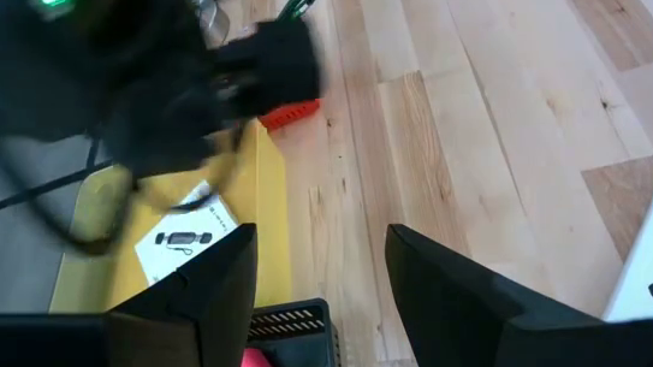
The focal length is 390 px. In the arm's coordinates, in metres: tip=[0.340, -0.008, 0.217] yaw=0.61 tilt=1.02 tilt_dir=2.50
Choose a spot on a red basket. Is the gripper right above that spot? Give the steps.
Red basket: pixel (288, 117)
Where the gripper would land: (445, 357)
Gap right in the picture ~ -0.112 m
Gap up in the picture ~ 0.249 m
Picture right, in the arm's axes = (cos(yaw), sin(yaw)) = (cos(0.61), sin(0.61)) = (0.820, 0.573)
Picture up, in the arm's axes = (-sin(yaw), cos(yaw)) = (-0.573, 0.820)
Move = gap right * picture right + gap up * picture up = -0.112 * (0.820, 0.573) + 0.249 * (-0.573, 0.820) = (-0.235, 0.140) m
Target = tip + move = (0.340, -0.008) + (-0.235, 0.140) = (0.105, 0.132) m
Distance to move = sqrt((-0.235)**2 + 0.140**2) = 0.274 m
Lined up (within 0.02 m)? 0.274 >= 0.02, so no
